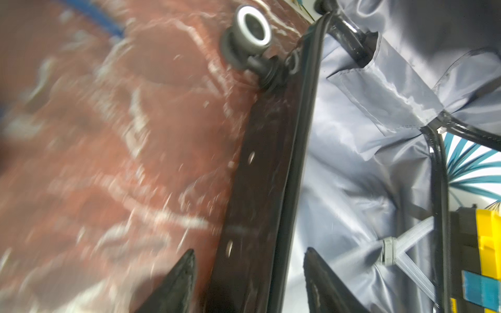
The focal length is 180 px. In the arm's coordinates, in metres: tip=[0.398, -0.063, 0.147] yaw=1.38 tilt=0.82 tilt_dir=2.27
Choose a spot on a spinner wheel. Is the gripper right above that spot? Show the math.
Spinner wheel: at (253, 27)
Going straight down, the gripper lands at: (186, 216)
Gap right in the image ≈ 0.066 m
Gap up in the image ≈ 0.230 m
Image right, in the arm's axes = (cos(yaw), sin(yaw)) = (cos(1.38), sin(1.38)) = (0.190, 0.982)
Image up, in the arm's axes = (-sin(yaw), cos(yaw)) = (-0.982, 0.190)
Move = gap right · image right + gap up · image up = 0.066 · (0.190, 0.982) + 0.230 · (-0.982, 0.190) = (-0.213, 0.109) m
New position = tip + move = (0.398, -0.063) + (-0.213, 0.109) = (0.185, 0.046) m
Distance to move = √((-0.213)² + 0.109²) = 0.239 m
Lined up (within 0.02 m)? 0.239 ≥ 0.02, so no
